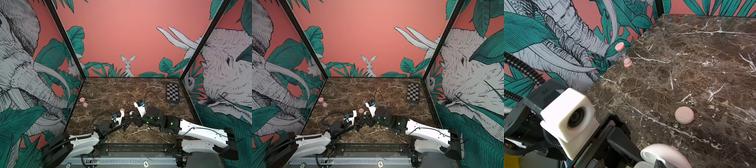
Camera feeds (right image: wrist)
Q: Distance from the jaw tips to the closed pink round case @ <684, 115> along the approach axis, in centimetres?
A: 21.3 cm
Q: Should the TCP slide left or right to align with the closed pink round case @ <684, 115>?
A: right
